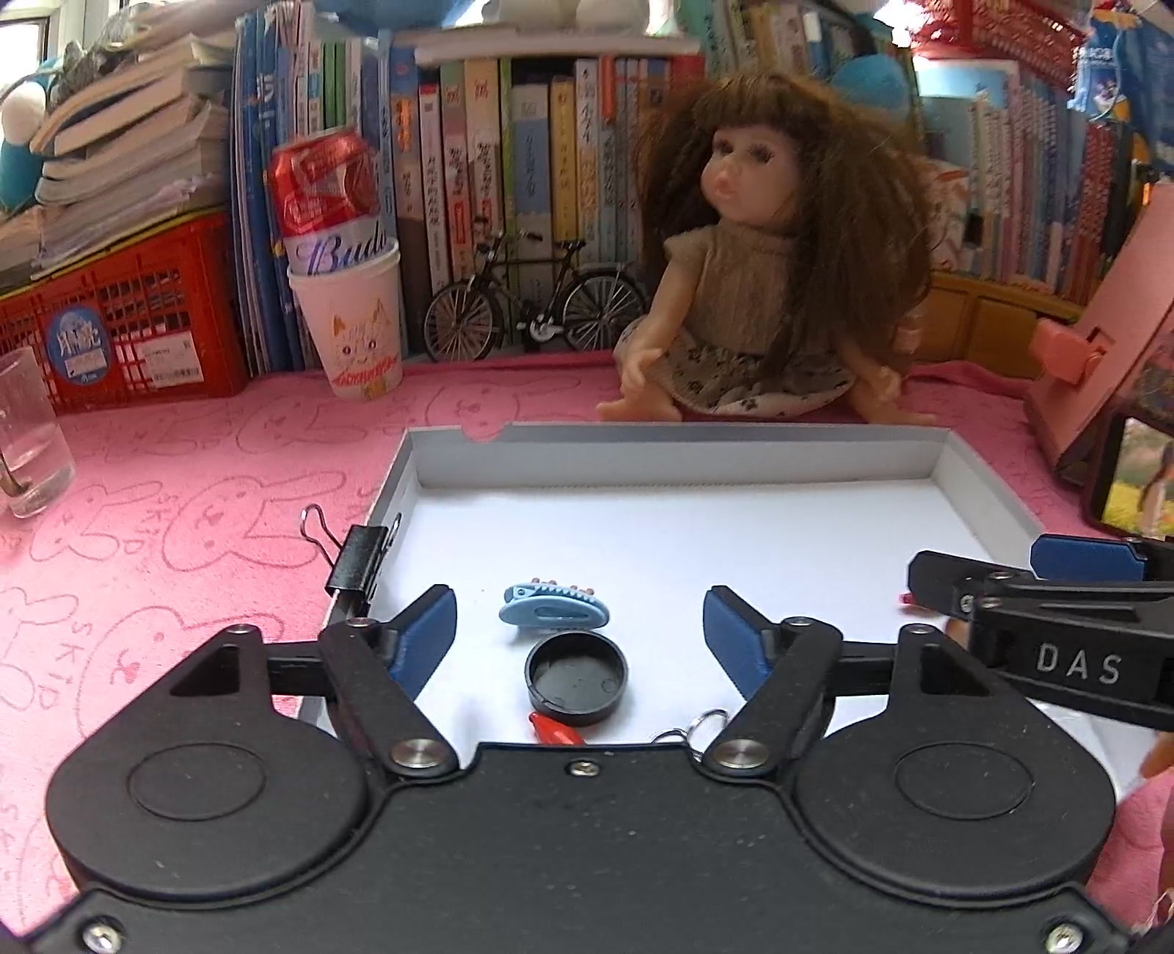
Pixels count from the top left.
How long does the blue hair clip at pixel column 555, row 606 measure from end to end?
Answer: 3.7 cm
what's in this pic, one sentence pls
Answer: A black gripper with blue-padded fingers is over a shallow white box holding a few small items, with a doll, a model bike and books behind it.
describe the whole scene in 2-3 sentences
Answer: A two-fingered black gripper reaches over a white box lid with a blue hair clip, a round black cap and a few other small items in it. The box sits on a pink cloth with bunny outlines. Behind it are a long-haired doll, a toy bicycle, a can stacked on a paper cup, and rows of books.
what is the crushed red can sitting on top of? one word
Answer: Cup
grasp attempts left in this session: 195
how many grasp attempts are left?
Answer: There are 195 grasp attempts left.
